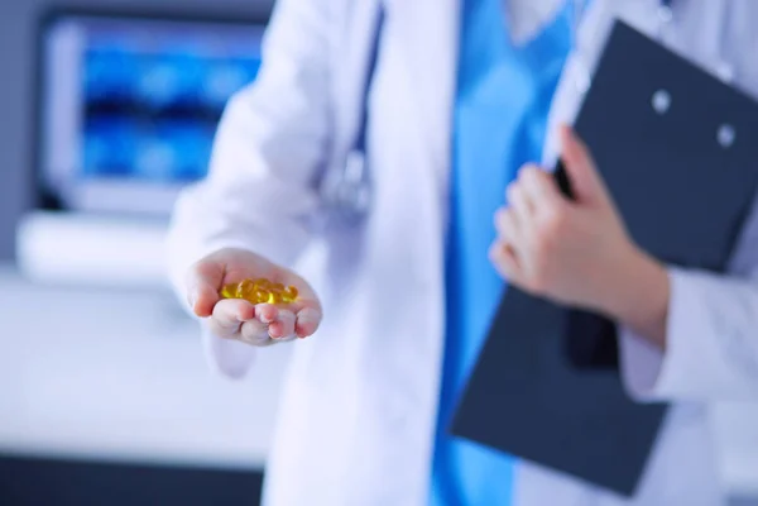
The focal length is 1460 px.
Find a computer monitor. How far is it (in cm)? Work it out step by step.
Pixel: (134, 105)
Edges: (38, 189), (263, 19)
Size in pixels = sqrt((263 - 38)^2 + (189 - 19)^2) = 282 px
Actual size: about 48.5 cm
Distance = focal length * actual size / size in pixels = 1460 * 48.5 / 282 = 251.1 cm
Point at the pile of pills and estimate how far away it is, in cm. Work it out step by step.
Pixel: (260, 291)
Edges: (221, 289), (297, 294)
Size in pixels = sqrt((297 - 221)^2 + (294 - 289)^2) = 76 px
Actual size: about 5.5 cm
Distance = focal length * actual size / size in pixels = 1460 * 5.5 / 76 = 105.7 cm
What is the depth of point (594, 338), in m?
1.26
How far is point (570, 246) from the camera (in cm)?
116.7
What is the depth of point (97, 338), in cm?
225.5
